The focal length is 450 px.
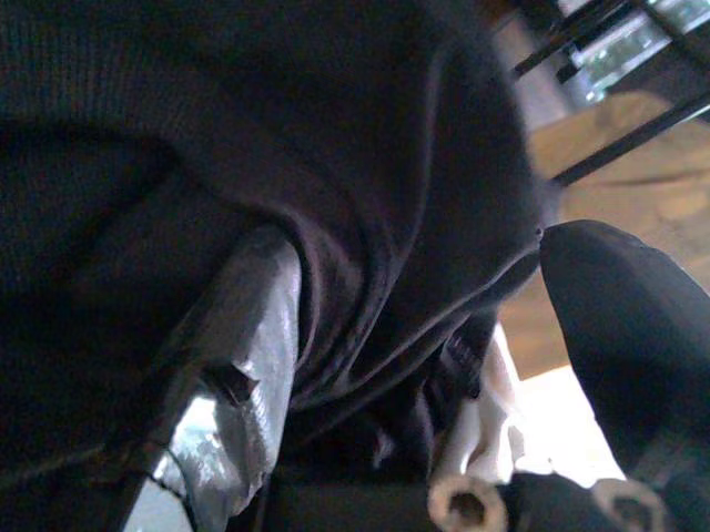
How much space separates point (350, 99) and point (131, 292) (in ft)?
0.20

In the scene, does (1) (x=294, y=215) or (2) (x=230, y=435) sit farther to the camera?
(1) (x=294, y=215)

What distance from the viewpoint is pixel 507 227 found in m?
0.11

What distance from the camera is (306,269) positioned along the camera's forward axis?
3.51 inches

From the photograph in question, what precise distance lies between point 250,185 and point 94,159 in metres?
0.03

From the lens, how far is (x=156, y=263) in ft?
0.29

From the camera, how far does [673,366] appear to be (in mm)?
62

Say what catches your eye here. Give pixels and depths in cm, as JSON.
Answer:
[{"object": "black garment", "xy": [366, 222], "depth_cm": 10.2}]

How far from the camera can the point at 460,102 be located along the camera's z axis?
107 millimetres

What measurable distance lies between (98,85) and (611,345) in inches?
3.87

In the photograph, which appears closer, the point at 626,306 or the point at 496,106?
the point at 626,306

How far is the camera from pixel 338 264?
0.326 feet

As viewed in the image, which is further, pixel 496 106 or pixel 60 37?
pixel 496 106

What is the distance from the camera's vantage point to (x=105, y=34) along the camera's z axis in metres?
0.07

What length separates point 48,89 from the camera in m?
0.07

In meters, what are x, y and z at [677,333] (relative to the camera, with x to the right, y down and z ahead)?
(0.046, 0.010, 0.062)

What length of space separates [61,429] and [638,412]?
9.8 cm

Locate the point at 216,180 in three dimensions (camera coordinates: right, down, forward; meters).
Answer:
(-0.026, -0.016, 0.088)
